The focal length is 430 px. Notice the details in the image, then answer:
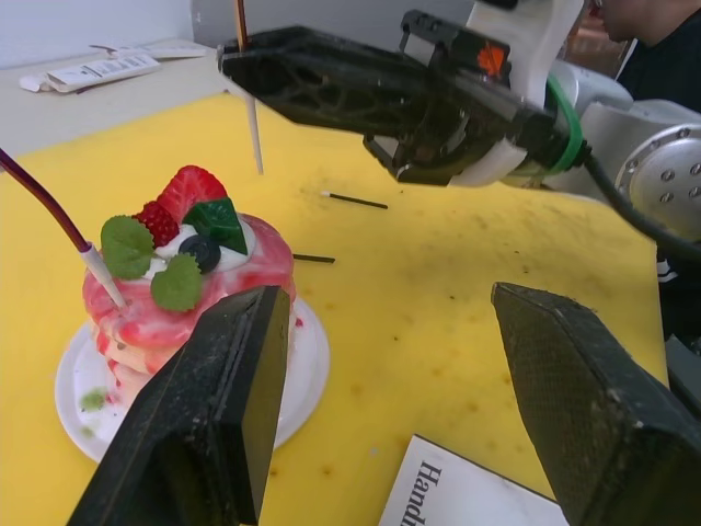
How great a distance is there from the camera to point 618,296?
0.28 m

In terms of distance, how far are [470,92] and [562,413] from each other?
110 mm

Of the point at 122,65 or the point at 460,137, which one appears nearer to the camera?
the point at 460,137

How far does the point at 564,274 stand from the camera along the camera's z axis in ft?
0.96

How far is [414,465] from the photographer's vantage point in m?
0.17

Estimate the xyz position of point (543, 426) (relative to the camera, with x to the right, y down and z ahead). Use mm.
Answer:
(34, 28, 76)

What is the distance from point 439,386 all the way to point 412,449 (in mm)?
41

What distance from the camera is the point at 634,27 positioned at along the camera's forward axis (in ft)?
2.98

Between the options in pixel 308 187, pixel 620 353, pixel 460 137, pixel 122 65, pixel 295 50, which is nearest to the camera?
pixel 620 353

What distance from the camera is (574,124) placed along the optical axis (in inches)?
6.69

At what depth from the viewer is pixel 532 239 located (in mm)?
326

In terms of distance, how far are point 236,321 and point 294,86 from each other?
8.7cm

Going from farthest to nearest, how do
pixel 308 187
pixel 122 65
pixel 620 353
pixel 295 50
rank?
1. pixel 122 65
2. pixel 308 187
3. pixel 295 50
4. pixel 620 353

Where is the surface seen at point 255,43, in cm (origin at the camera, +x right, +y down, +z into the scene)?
(-2.9, -6.6, 12.6)

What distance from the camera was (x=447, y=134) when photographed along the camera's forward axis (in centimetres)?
16.3

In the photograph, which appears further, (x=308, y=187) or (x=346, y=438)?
(x=308, y=187)

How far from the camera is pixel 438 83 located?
148mm

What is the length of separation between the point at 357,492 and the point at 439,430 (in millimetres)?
47

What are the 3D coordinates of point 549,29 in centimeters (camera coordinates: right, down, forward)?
(6.6, -7.9, 14.3)

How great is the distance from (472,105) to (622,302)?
200mm

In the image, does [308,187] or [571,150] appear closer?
[571,150]

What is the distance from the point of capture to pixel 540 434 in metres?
0.08

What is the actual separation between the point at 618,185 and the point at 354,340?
15.1 cm
